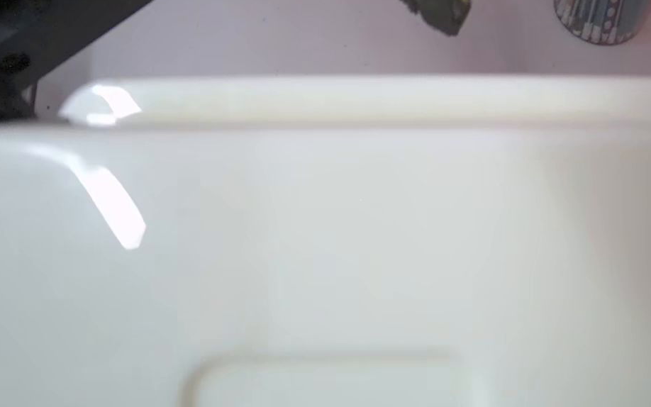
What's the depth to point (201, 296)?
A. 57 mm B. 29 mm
A
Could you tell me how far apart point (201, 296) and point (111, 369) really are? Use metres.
0.013 m.
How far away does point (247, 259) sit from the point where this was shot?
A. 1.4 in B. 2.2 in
B
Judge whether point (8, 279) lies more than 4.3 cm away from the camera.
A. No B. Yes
B
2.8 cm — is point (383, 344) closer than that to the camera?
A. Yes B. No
B
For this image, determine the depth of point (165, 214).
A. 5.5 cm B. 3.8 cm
A
